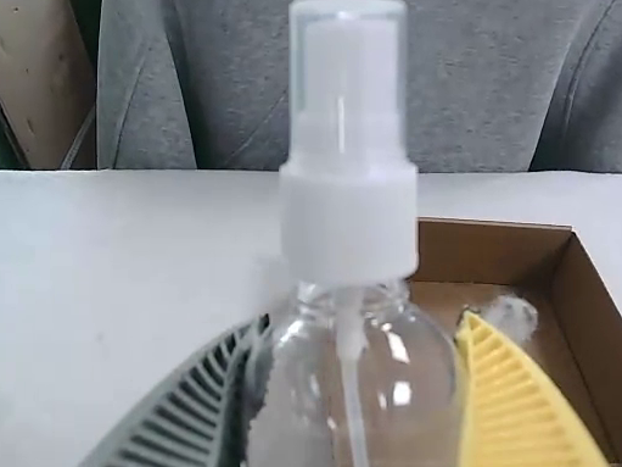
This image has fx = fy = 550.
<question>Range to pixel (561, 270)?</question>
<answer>349 mm.</answer>
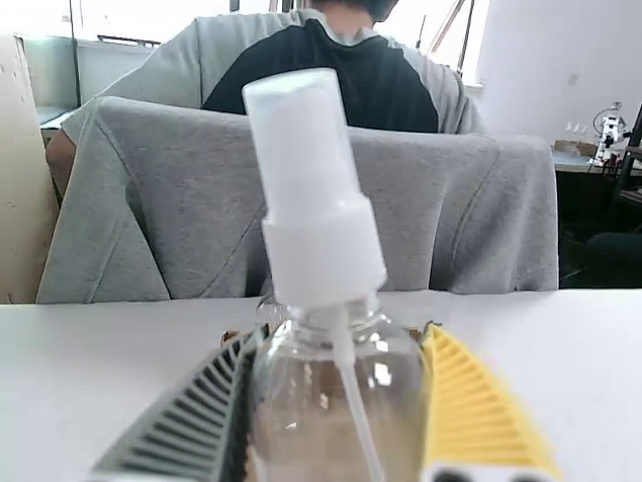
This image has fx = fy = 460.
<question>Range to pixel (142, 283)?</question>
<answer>431 mm.</answer>
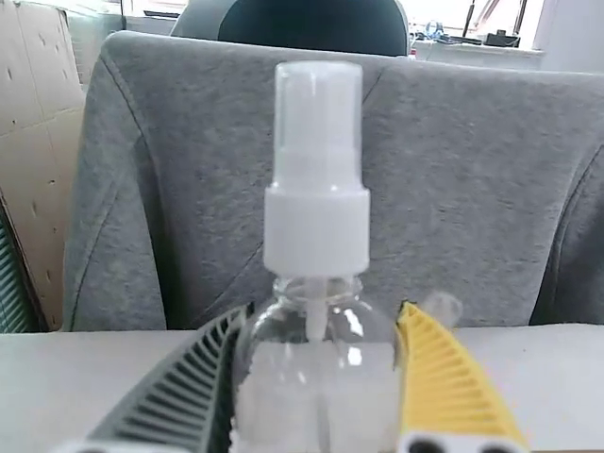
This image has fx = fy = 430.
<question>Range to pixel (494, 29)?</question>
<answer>2498 mm.</answer>
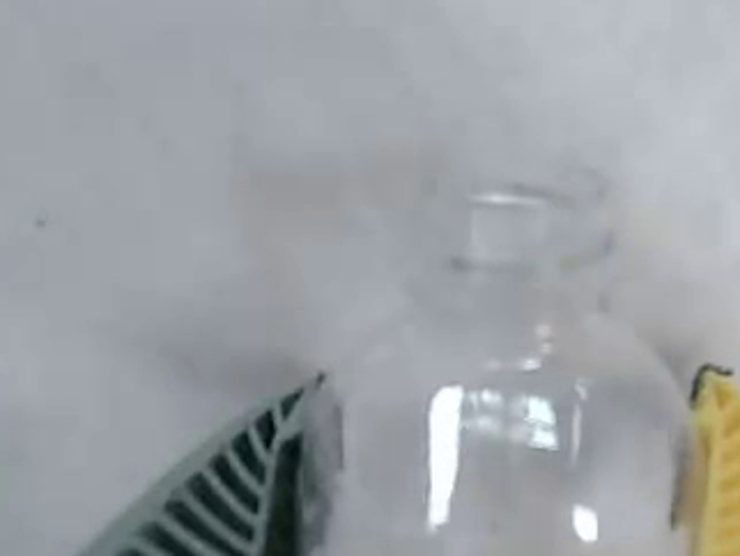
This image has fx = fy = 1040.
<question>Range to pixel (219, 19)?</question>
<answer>111 mm.</answer>
